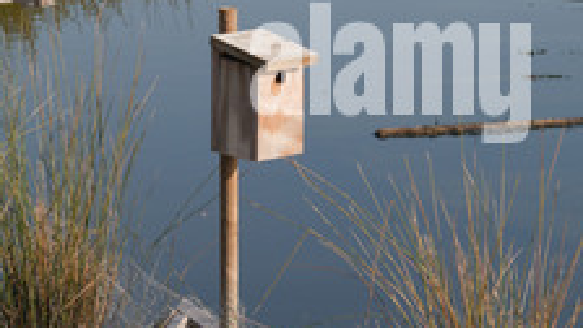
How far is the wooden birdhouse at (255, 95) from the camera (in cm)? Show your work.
Endpoints: (261, 28), (261, 162)
Physical size ≈ 33.1 cm
Apparent size = 162 − 28 = 134 px
Focal length ≈ 2000 px
Distance = focal length × physical size / apparent size = 2000 × 33.1 / 134 = 494.0 cm
